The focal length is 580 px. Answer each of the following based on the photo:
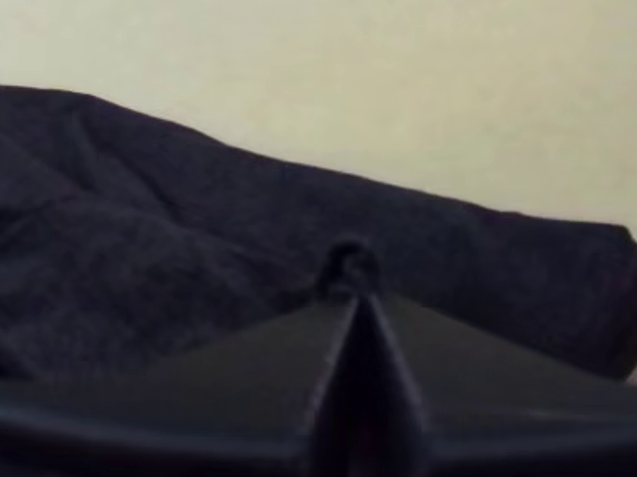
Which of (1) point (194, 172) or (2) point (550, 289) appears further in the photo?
(1) point (194, 172)

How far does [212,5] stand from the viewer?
0.37 meters

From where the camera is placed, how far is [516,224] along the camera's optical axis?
15.5cm

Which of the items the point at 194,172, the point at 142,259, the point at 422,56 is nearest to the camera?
the point at 142,259

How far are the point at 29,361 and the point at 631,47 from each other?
1.026 feet

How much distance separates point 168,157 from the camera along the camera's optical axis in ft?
0.79

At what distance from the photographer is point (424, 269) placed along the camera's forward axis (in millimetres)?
158

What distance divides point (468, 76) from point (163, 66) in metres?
0.18

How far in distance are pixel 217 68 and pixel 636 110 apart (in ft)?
0.74

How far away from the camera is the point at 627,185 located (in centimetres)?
21.1

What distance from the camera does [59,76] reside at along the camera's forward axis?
357 millimetres

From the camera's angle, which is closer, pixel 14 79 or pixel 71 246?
pixel 71 246

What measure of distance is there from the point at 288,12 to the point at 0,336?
0.26 metres

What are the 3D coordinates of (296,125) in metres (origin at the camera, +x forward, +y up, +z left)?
(0.274, 0.054, 0.011)

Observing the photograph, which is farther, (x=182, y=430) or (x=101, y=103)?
(x=101, y=103)

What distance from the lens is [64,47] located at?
1.261 ft

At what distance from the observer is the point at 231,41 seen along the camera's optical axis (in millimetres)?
334

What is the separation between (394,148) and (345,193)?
0.07 meters

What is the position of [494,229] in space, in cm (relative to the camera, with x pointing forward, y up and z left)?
(15.7, 0.2, -4.9)

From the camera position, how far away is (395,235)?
170 millimetres

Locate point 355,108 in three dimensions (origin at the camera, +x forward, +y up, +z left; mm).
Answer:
(273, 63, -18)

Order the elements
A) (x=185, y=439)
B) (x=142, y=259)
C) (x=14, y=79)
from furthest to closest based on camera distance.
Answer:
(x=14, y=79) > (x=142, y=259) > (x=185, y=439)

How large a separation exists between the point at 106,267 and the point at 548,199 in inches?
6.65
